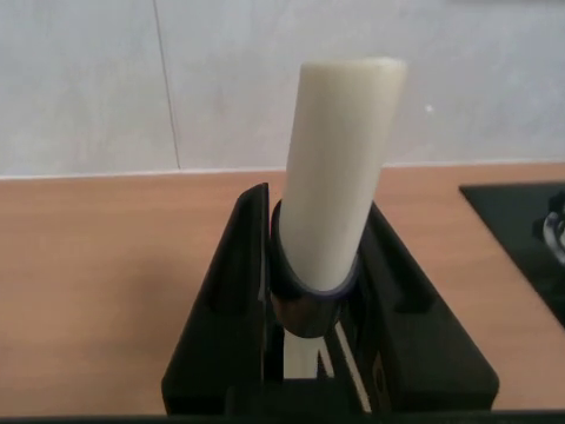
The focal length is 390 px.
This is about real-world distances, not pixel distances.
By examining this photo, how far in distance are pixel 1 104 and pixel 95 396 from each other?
45.0cm

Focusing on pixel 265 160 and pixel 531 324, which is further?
pixel 265 160

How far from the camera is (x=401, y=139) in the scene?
27.99 inches

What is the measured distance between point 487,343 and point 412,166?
37.5cm

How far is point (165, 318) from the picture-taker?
436 millimetres

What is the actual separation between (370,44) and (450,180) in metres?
0.291

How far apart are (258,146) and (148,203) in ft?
0.698

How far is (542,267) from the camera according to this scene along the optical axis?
56.4 centimetres

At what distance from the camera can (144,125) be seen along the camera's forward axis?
0.618m

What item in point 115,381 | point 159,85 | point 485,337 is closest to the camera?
point 115,381

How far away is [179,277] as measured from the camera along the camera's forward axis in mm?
482

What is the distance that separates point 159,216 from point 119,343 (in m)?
0.204

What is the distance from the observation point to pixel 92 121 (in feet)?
1.964

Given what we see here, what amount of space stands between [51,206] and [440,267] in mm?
566

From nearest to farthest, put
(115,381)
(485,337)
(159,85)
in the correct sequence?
(115,381) → (485,337) → (159,85)

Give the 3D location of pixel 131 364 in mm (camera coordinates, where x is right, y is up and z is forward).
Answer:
(-157, -158, 392)

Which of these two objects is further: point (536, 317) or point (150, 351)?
point (536, 317)

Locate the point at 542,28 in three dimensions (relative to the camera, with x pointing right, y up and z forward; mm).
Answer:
(417, 295, 628)

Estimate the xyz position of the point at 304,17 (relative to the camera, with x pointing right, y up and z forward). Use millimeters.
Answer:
(30, 276, 551)

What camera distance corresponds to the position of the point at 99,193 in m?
0.584

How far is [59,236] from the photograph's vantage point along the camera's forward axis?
51.3 centimetres

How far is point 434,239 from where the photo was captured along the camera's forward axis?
589mm
